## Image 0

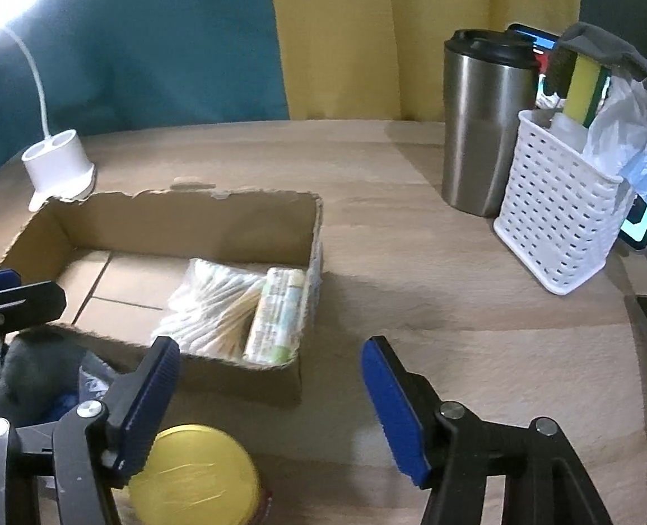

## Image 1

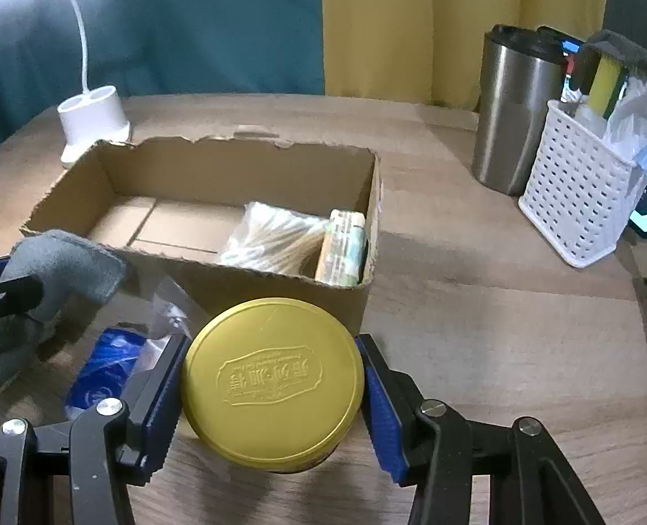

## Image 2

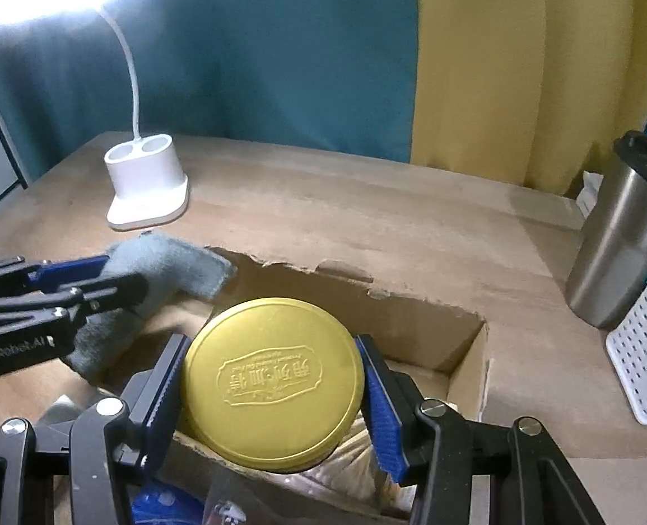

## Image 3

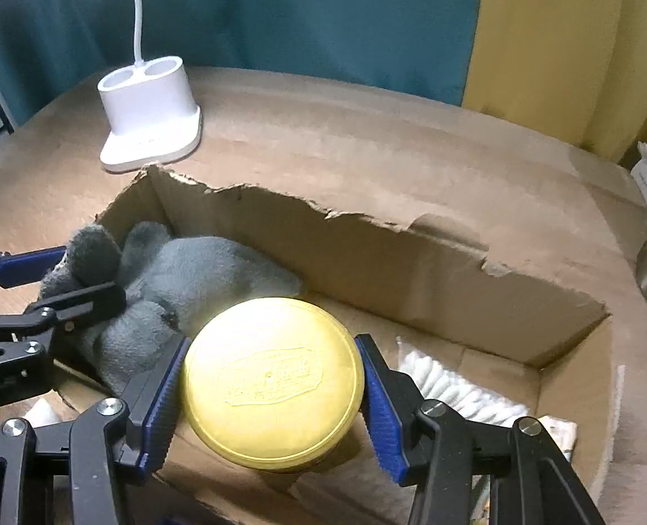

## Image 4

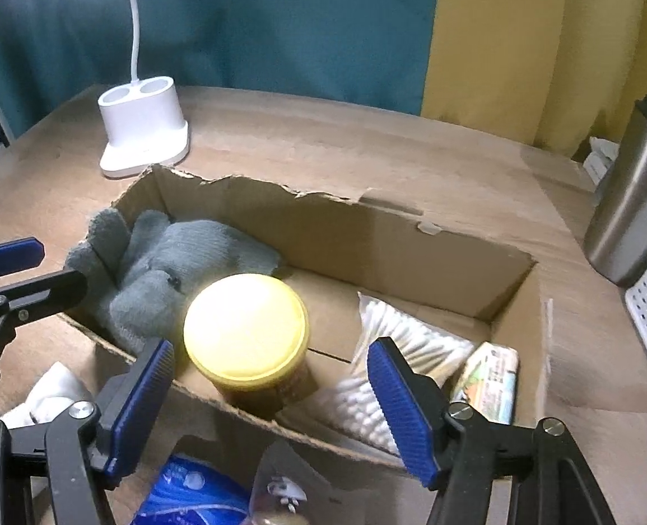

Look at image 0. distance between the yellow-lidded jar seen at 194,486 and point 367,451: 4 inches
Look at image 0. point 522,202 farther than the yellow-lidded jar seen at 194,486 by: 5 inches
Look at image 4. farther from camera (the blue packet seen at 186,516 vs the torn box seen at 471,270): The torn box
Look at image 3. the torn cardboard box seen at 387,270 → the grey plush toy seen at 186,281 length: 4 inches
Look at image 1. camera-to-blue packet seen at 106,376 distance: 7 inches
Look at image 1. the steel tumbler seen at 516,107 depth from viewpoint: 10 inches
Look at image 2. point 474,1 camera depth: 10 inches
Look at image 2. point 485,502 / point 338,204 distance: 13 inches
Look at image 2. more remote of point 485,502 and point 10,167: Point 10,167
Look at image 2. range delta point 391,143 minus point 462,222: 3 inches
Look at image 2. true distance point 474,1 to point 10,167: 31 inches
